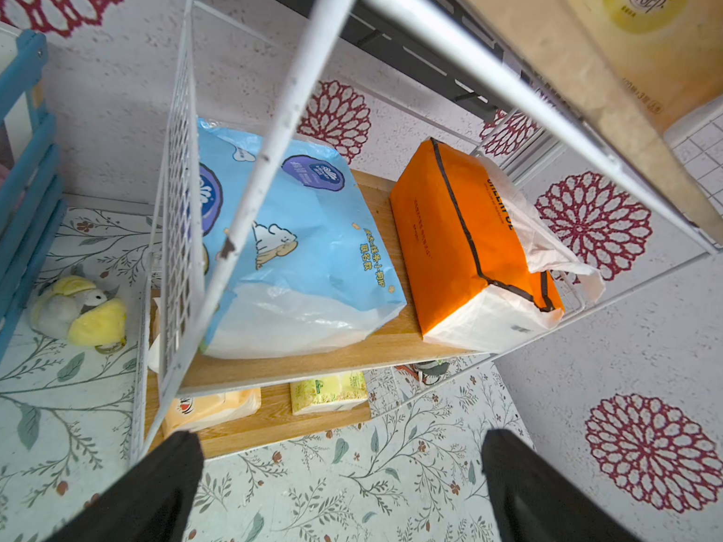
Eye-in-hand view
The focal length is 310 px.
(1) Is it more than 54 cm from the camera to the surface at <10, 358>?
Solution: No.
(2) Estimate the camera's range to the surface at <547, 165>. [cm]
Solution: It's 70.7 cm away.
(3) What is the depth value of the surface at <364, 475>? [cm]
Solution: About 42.9 cm from the camera.
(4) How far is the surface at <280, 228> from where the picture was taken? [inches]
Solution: It's 6.4 in away.
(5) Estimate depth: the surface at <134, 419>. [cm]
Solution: Looks like 31.3 cm.
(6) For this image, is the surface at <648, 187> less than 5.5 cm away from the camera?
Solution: No.
